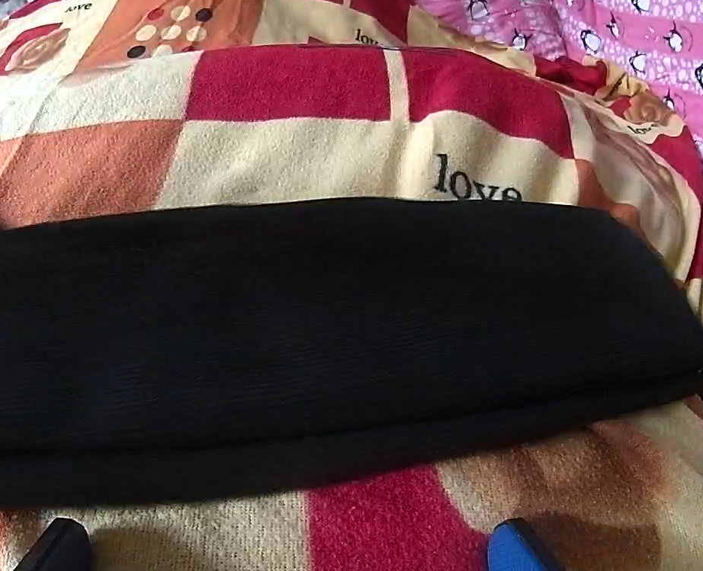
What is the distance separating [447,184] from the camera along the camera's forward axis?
25.1cm

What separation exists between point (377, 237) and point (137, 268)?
0.077 m

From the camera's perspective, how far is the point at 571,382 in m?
0.137

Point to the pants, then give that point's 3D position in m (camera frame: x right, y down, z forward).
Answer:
(242, 339), at (-0.028, 0.014, 0.120)

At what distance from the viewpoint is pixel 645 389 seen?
14.8cm

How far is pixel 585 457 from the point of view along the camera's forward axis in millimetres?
128

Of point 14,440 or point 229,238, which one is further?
point 229,238

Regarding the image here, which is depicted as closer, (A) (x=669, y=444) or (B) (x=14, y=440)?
(B) (x=14, y=440)

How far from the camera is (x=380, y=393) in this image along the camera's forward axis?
119 millimetres

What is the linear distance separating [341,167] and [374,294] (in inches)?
5.42

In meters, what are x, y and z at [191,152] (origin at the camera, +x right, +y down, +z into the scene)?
(-0.089, -0.081, 0.256)

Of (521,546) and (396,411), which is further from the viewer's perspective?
(396,411)

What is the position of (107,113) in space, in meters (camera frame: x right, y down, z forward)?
(-0.152, -0.123, 0.267)

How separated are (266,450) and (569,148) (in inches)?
11.20

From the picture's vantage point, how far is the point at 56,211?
0.219m

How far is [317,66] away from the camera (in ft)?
0.970

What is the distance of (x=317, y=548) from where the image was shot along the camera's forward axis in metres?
0.099

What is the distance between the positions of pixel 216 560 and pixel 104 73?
33.6cm

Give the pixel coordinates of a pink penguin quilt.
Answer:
[698,50]
